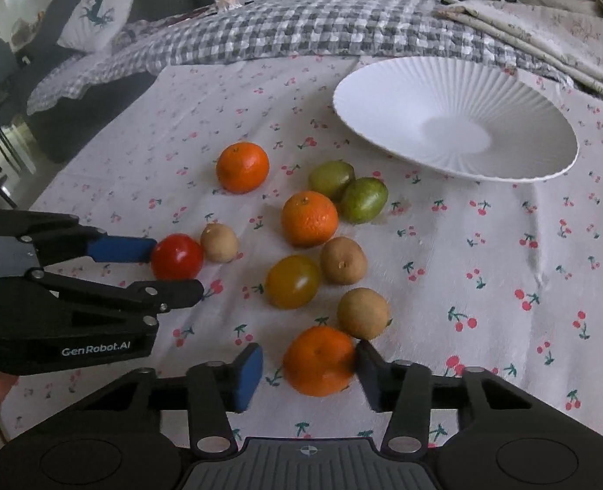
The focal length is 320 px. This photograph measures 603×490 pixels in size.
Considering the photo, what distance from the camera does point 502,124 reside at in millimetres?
249

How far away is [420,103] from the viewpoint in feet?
0.932

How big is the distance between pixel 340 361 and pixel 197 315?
10.1cm

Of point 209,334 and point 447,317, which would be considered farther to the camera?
point 209,334

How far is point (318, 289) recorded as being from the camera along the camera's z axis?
0.622 ft

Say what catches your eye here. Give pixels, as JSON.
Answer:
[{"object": "white cushion", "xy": [97, 11]}]

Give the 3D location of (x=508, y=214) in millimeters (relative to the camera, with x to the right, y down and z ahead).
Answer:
(147, -25, 199)

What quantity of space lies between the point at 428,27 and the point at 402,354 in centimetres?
44.0

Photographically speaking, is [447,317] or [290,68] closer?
[447,317]

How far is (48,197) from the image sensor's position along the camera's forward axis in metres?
0.362

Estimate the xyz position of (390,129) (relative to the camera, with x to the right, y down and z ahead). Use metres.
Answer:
(0.073, -0.097, 0.252)

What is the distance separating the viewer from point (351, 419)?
14.1cm

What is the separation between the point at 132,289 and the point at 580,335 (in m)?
0.253

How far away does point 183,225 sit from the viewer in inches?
9.84

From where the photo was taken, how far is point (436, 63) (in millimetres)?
291

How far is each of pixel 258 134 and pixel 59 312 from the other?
10.01 inches

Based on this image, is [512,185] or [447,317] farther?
[512,185]

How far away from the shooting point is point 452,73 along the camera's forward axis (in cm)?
28.5
